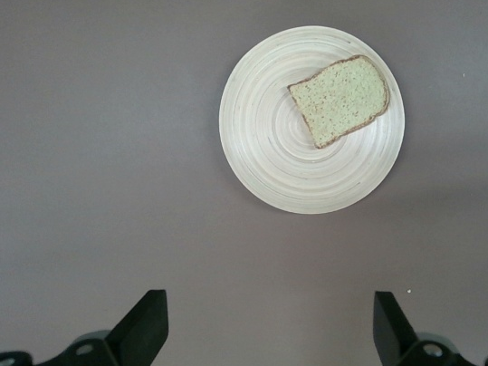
Work out how far the bread is from the camera's viewpoint.
56.6 cm

What distance is the plate from the camera at?
60.5 cm

How wide is the bread from the gripper's point of view?
14.1 cm

